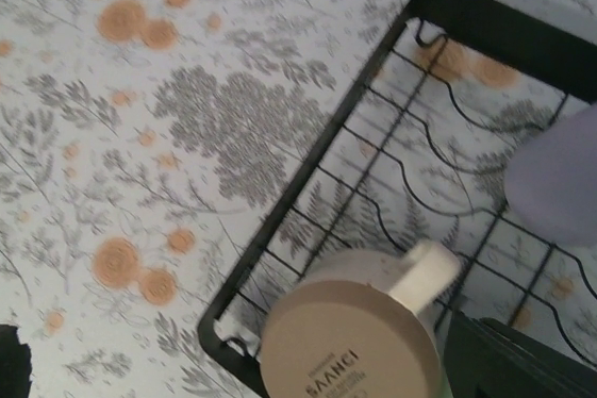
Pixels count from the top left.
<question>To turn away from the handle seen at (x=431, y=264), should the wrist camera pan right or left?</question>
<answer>left</answer>
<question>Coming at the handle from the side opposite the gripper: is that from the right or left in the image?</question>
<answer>right</answer>
